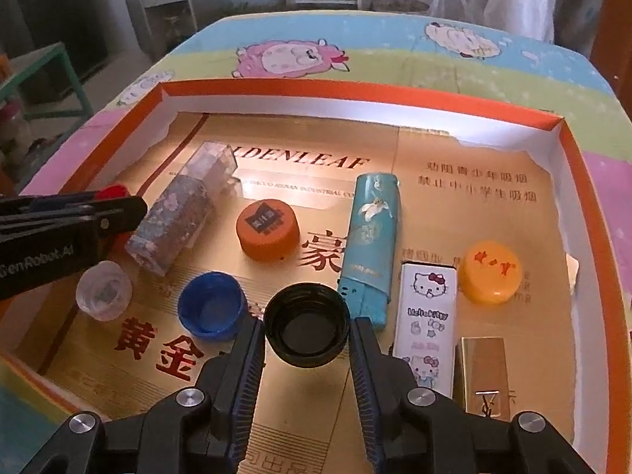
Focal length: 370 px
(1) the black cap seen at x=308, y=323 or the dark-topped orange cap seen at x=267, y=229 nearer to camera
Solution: black cap
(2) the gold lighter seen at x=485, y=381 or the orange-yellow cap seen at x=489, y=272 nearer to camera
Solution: gold lighter
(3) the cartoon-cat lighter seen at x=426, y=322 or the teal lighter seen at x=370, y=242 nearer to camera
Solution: cartoon-cat lighter
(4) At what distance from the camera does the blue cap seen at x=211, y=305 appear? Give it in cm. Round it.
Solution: 15
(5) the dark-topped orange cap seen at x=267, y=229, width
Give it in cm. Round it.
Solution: 3
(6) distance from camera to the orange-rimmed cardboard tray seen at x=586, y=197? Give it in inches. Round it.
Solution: 6
